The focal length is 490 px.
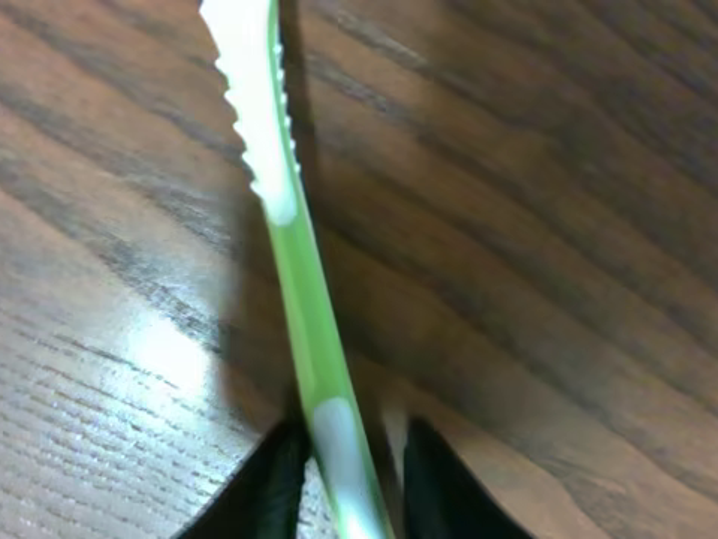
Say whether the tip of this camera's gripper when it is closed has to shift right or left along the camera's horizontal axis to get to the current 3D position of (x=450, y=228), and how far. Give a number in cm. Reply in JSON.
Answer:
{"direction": "right", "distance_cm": 2.1}

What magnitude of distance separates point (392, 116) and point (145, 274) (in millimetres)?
53

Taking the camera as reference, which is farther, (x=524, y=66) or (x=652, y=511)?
(x=652, y=511)

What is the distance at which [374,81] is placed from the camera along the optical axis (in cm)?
8.3

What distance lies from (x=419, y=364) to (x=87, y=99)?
76 mm

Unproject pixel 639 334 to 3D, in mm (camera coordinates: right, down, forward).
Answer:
(54, 13, 96)

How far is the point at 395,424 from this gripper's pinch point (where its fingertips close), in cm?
1.2

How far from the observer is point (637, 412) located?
9.9 cm

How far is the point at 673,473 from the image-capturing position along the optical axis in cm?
10.3

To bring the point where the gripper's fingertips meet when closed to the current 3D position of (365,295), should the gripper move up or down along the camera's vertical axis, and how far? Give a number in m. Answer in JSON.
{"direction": "up", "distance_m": 0.029}

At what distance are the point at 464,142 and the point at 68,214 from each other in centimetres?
7.2

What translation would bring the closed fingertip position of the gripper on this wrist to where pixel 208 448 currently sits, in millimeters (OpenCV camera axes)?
(-26, 2, 1)

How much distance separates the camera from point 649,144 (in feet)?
0.289

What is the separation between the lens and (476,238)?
90mm

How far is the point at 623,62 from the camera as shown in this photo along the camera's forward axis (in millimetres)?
85

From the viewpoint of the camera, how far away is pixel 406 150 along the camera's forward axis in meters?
0.086

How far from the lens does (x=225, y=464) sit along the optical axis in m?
0.097

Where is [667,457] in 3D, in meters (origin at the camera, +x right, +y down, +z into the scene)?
(0.064, 0.039, 0.102)

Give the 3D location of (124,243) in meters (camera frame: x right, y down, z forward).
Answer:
(-0.043, -0.005, 0.087)

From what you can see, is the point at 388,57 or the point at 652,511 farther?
the point at 652,511

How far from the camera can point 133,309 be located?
3.52 inches

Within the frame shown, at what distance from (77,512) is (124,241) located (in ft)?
0.192

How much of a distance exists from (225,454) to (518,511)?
0.062 metres

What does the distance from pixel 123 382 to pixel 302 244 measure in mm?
45
